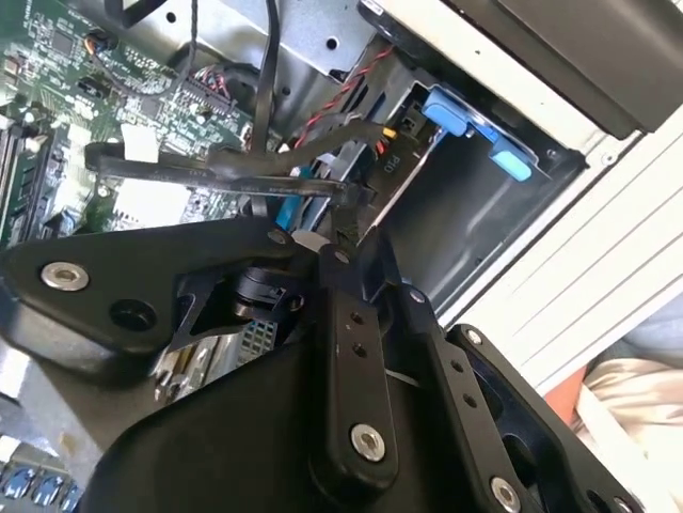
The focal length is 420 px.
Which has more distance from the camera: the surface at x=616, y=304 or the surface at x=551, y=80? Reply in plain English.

The surface at x=616, y=304 lies farther out.

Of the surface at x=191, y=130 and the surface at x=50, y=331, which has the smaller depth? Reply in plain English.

The surface at x=50, y=331 is nearer the lens.

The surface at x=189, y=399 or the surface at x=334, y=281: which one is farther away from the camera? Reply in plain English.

That would be the surface at x=334, y=281.

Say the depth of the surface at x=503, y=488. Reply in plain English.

About 2.6 inches.

